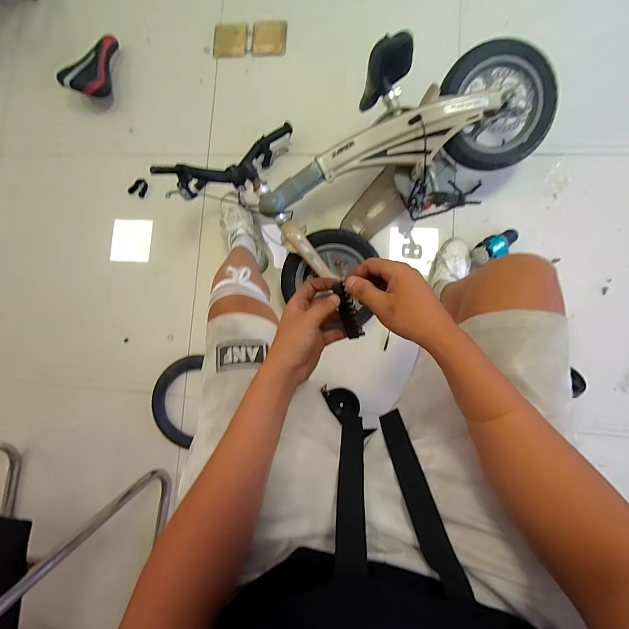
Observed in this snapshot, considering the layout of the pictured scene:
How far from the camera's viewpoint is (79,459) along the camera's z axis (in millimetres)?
1224

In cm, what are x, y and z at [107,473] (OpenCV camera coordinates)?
(-86.2, 66.6, 132.7)

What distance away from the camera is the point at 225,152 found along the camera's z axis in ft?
3.448

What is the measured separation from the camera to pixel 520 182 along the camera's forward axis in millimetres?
908

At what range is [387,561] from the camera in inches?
12.72

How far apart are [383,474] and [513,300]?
280 mm

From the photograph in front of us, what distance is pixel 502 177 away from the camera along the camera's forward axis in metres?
0.908

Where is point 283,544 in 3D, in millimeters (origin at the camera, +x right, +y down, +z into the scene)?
(-35, 263, 361)

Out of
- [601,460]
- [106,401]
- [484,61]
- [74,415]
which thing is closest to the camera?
[484,61]

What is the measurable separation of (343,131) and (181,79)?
0.604 meters

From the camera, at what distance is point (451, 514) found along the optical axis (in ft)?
1.134

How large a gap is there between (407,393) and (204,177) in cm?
77.3

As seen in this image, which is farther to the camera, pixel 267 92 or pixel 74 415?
pixel 74 415

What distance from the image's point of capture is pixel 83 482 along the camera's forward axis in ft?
4.021

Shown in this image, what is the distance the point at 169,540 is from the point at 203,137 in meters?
1.136

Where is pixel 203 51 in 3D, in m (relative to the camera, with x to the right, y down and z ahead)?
(-0.384, -0.919, 1.087)

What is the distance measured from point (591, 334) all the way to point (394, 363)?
1.827 ft

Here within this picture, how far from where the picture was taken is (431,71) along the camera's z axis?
39.24 inches

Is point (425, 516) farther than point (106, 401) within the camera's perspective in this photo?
No

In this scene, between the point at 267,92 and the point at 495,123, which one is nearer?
the point at 495,123

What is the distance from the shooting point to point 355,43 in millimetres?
990

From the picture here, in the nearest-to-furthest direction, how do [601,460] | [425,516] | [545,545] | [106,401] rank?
[545,545], [425,516], [601,460], [106,401]
